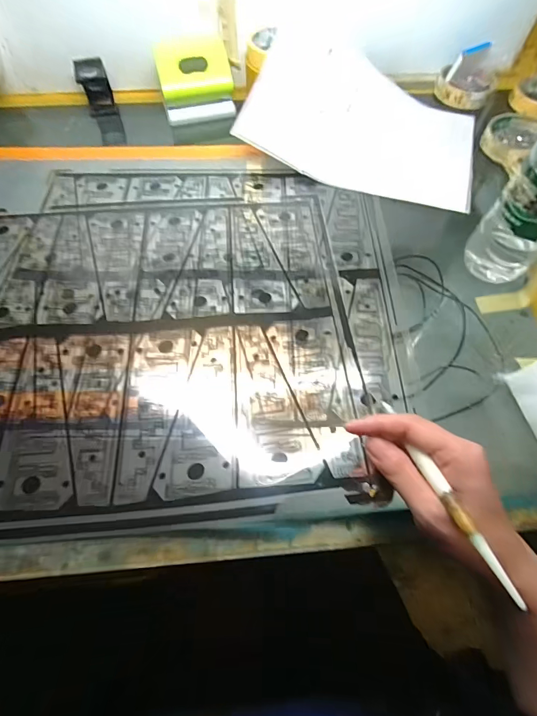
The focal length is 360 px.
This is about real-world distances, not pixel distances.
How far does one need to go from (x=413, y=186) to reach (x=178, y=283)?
319 millimetres

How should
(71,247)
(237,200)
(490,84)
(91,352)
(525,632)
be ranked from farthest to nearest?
1. (490,84)
2. (237,200)
3. (71,247)
4. (91,352)
5. (525,632)

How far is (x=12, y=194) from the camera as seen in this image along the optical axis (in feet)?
1.42

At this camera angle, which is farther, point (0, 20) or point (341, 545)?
point (0, 20)

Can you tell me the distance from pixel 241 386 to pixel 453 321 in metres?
0.40

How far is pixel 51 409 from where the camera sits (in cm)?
30.6

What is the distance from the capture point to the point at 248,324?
34.8 cm

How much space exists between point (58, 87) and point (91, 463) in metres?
0.58

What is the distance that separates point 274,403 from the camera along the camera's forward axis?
30.4cm

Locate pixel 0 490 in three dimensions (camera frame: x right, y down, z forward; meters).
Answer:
(-0.208, 0.103, 0.276)

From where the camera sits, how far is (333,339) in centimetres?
32.7

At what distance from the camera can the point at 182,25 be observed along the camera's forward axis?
0.50 meters

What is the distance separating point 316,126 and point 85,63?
0.34m

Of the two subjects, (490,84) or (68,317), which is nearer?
(68,317)

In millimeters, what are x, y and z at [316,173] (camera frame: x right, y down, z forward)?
(61, -235, 452)

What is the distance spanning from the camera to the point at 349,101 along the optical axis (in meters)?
0.49

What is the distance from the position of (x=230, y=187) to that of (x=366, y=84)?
25.8 cm

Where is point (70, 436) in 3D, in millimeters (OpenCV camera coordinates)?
(-163, 65, 293)

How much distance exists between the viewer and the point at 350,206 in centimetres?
43.1

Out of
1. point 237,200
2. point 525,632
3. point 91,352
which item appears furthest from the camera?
point 237,200

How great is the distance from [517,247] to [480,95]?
0.33 m

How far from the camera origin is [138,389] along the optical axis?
0.32m

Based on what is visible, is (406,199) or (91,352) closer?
(91,352)
